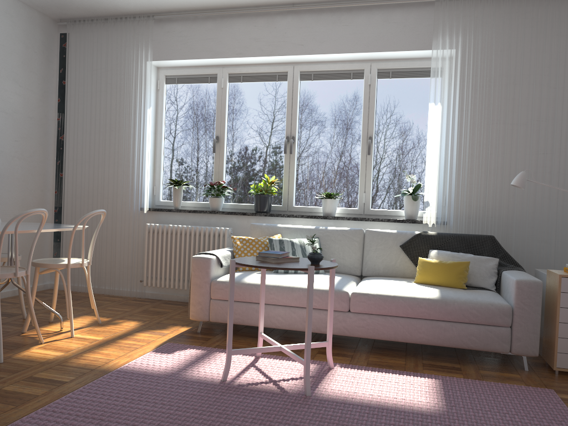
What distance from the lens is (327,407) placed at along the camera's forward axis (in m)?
2.43

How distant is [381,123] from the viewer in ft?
15.5

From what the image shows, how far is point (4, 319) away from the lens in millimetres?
3960

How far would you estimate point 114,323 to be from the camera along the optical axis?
13.1ft

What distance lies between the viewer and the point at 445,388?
2.78 metres

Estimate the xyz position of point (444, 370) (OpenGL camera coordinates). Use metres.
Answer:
(1.02, -0.95, -3.12)

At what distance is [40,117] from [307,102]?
2.81 meters

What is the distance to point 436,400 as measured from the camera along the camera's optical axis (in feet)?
8.47

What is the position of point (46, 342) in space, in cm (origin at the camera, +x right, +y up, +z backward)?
(-163, -83, -337)

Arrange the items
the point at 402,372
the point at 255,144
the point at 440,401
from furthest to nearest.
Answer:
the point at 255,144, the point at 402,372, the point at 440,401

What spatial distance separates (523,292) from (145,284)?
11.1 feet

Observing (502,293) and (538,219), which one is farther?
(538,219)

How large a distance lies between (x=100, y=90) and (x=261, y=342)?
3.39 meters

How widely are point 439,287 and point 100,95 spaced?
12.7 feet

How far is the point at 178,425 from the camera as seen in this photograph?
7.12ft

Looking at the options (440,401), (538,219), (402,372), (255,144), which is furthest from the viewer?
(255,144)

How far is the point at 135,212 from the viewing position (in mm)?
5041

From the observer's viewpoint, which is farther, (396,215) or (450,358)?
(396,215)

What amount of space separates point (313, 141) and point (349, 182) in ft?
1.80

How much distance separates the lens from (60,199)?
17.7 feet

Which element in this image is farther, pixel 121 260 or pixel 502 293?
pixel 121 260

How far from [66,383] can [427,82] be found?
387 cm

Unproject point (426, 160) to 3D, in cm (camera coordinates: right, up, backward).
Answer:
(125, 54, -433)
